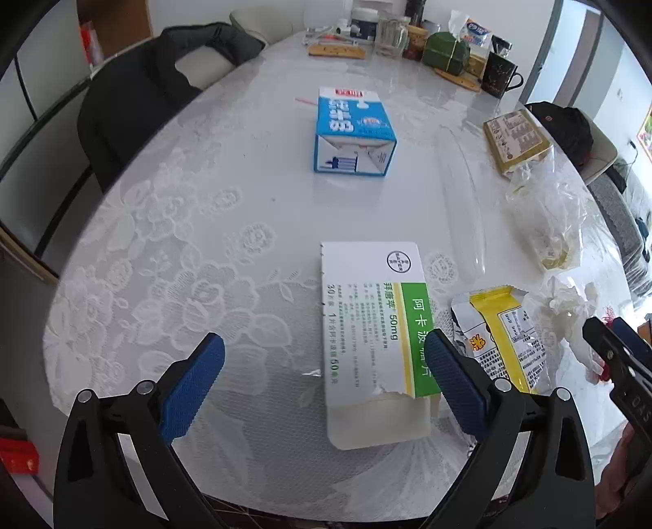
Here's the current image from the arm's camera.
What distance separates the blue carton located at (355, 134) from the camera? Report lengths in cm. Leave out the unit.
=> 17.4
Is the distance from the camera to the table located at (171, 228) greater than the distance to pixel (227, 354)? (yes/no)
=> yes
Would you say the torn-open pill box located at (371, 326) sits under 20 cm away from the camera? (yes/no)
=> yes
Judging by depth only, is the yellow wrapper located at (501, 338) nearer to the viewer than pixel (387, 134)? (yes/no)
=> yes
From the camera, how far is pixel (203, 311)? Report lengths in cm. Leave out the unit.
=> 14.5
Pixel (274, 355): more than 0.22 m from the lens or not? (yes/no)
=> no
